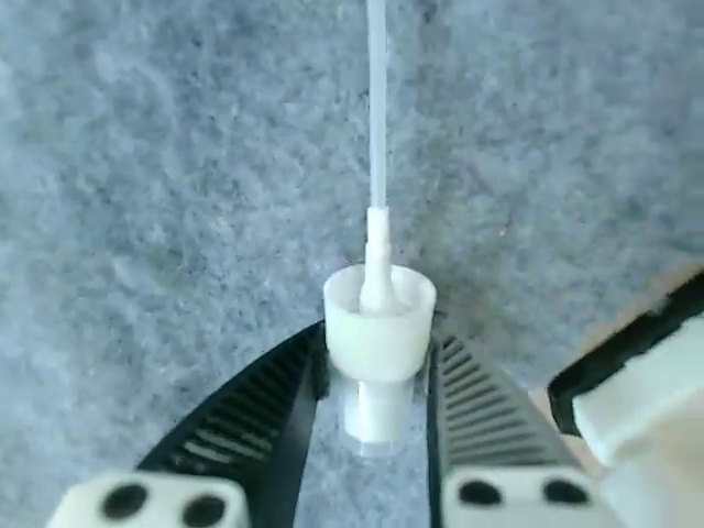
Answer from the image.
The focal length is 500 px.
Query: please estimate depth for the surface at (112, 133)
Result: 10.5 centimeters.
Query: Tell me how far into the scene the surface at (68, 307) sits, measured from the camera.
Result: 12.4 centimeters.
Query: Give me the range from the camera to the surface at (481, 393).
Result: 10.0 centimeters.
